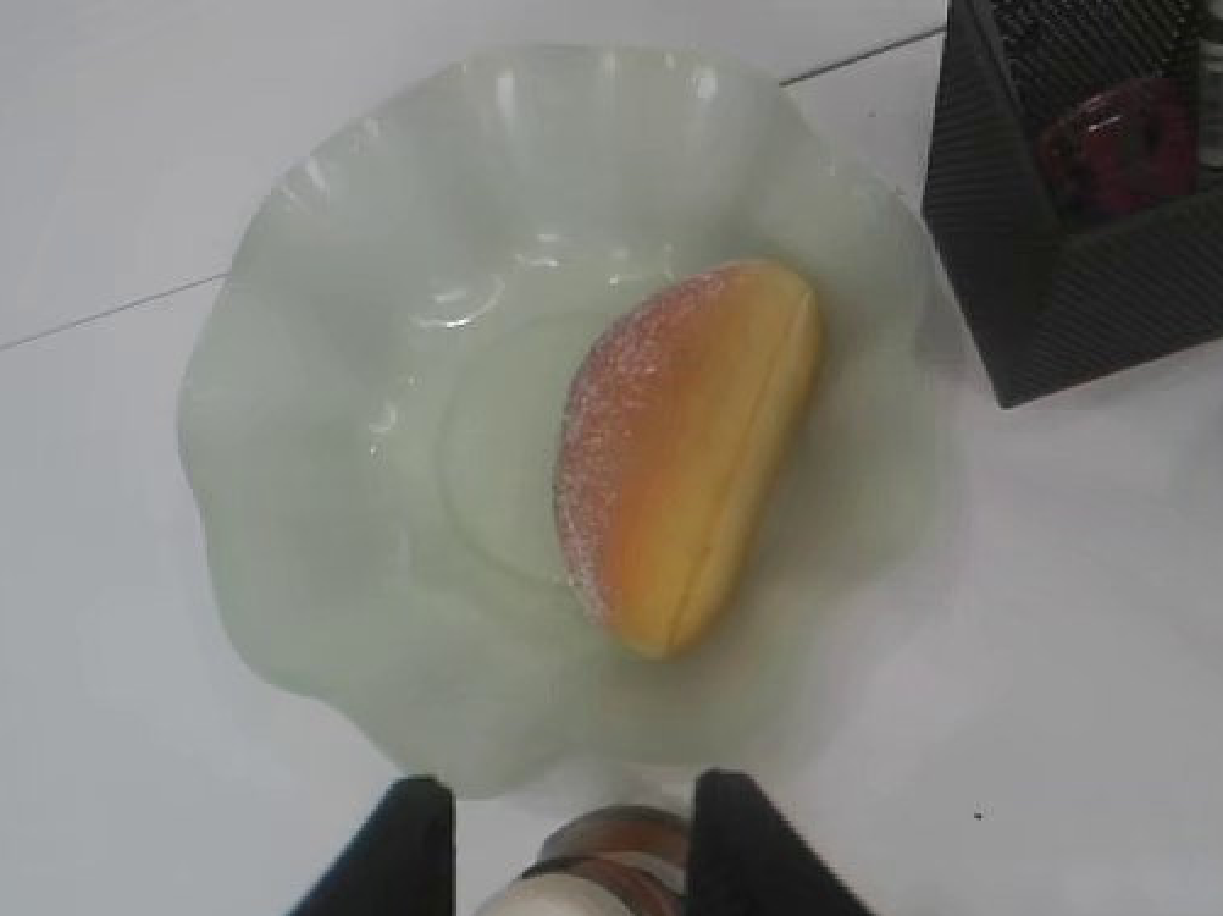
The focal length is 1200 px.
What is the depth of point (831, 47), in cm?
39.5
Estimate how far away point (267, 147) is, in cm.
43.9
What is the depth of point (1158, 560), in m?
0.338
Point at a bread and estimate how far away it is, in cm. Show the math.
Pixel: (694, 389)
Edge pixels: (600, 624), (741, 262)
Apparent size = √((741 − 600)² + (624 − 262)²) = 388 px
Actual size ≈ 10.8 cm
Depth = focal length × actual size ÷ apparent size = 1200 × 10.8 ÷ 388 = 33.4 cm
